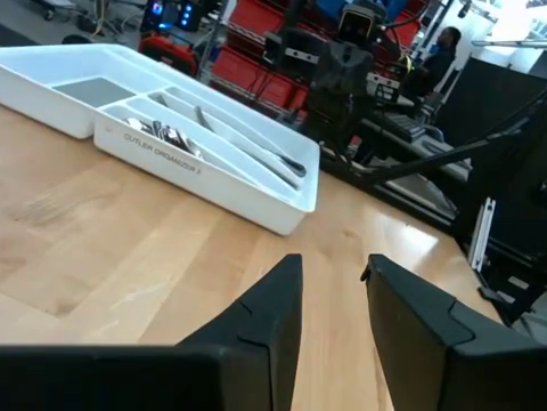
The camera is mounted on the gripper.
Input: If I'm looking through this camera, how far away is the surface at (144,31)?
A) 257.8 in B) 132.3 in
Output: B
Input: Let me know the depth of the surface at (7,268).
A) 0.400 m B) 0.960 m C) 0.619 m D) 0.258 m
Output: D
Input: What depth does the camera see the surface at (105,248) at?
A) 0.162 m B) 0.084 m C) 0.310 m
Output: C
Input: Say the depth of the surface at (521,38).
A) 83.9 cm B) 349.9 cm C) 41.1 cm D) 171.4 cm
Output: B
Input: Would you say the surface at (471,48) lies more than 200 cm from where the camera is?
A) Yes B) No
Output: A
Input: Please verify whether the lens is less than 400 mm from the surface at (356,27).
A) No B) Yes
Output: A
